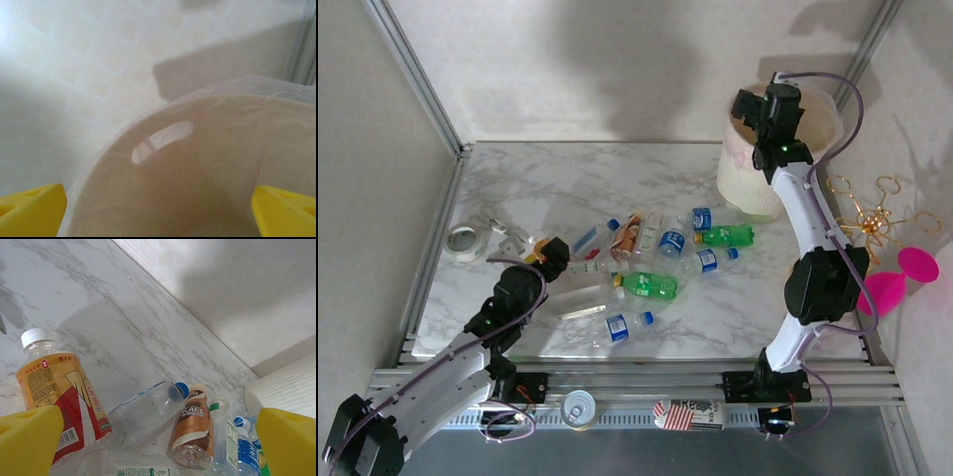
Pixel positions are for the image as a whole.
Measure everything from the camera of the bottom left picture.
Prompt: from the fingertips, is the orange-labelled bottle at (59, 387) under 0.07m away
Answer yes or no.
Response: No.

